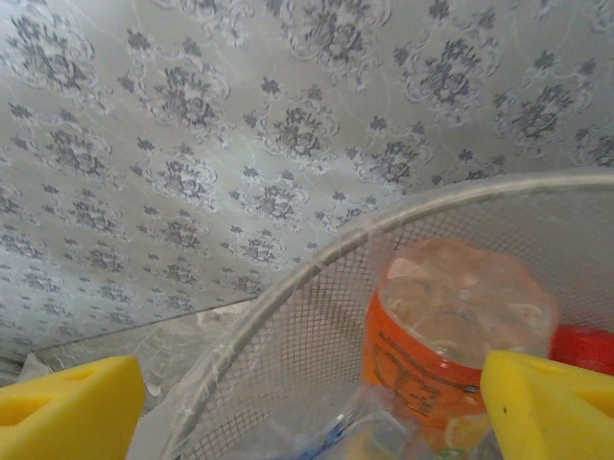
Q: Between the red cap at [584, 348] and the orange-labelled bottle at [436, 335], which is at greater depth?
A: the red cap
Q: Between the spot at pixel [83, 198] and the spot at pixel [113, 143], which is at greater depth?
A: the spot at pixel [83, 198]
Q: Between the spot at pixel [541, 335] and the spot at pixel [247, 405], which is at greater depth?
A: the spot at pixel [247, 405]
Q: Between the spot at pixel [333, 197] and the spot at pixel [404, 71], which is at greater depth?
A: the spot at pixel [333, 197]
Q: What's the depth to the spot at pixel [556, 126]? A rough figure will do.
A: 29 centimetres
